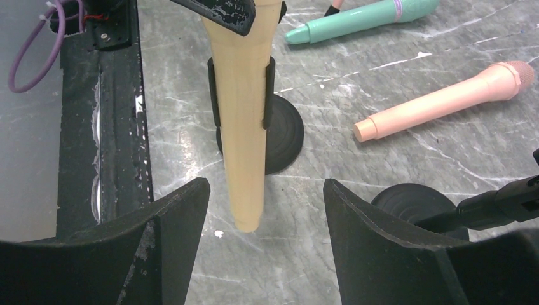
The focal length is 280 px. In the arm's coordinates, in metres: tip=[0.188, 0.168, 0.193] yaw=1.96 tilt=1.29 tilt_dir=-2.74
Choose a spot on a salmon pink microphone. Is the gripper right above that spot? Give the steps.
Salmon pink microphone: pixel (506, 77)
Spot straight below the gripper: (278, 232)
Error right in the picture ~ 0.285 m
Error up in the picture ~ 0.177 m
Picture right, in the arm's axes = (cos(yaw), sin(yaw)) = (cos(1.96), sin(1.96)) = (-0.379, 0.925)
Picture up, in the arm's axes = (-sin(yaw), cos(yaw)) = (-0.925, -0.379)
Move = error right * picture right + error up * picture up = 0.285 * (-0.379, 0.925) + 0.177 * (-0.925, -0.379) = (-0.272, 0.197) m
New position = tip + move = (0.188, 0.168) + (-0.272, 0.197) = (-0.084, 0.365) m
Length of the move = sqrt((-0.272)**2 + 0.197**2) = 0.336 m
Lined up (within 0.02 m)? 0.336 >= 0.02, so no
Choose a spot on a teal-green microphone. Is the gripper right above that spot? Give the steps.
Teal-green microphone: pixel (356, 18)
Spot straight below the gripper: (278, 232)
Error right in the picture ~ 0.118 m
Error up in the picture ~ 0.301 m
Picture right, in the arm's axes = (cos(yaw), sin(yaw)) = (cos(1.96), sin(1.96)) = (-0.379, 0.925)
Picture up, in the arm's axes = (-sin(yaw), cos(yaw)) = (-0.925, -0.379)
Move = error right * picture right + error up * picture up = 0.118 * (-0.379, 0.925) + 0.301 * (-0.925, -0.379) = (-0.323, -0.005) m
New position = tip + move = (0.188, 0.168) + (-0.323, -0.005) = (-0.135, 0.163) m
Length of the move = sqrt((-0.323)**2 + (-0.005)**2) = 0.323 m
Lined up (within 0.02 m)? 0.323 >= 0.02, so no
